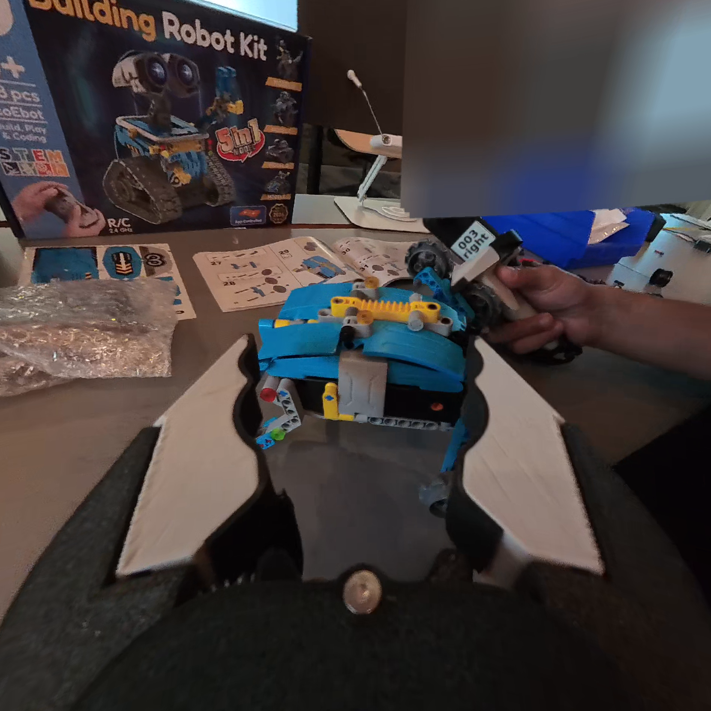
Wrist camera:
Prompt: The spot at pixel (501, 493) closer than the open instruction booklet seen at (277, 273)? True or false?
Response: True.

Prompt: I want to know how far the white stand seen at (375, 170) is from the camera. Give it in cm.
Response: 60.0

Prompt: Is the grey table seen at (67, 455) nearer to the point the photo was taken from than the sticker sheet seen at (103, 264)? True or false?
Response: True.

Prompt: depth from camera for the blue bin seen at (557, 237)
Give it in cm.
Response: 61.3

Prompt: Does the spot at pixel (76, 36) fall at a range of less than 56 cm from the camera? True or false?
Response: True.

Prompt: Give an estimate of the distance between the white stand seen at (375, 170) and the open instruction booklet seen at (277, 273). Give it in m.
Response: 0.313

